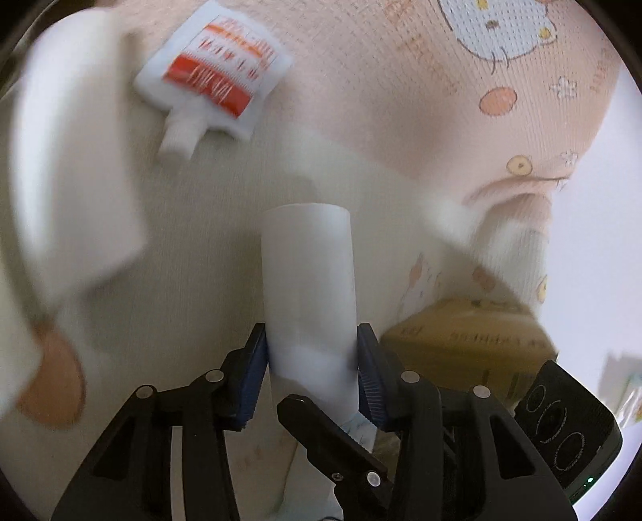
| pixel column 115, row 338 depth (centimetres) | 7.5 |
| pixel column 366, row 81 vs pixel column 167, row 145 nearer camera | pixel column 167, row 145 |
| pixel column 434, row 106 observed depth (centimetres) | 23.1 |
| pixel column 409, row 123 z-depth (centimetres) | 24.6 |
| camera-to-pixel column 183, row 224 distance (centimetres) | 9.8 |
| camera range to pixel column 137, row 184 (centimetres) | 7.8 |
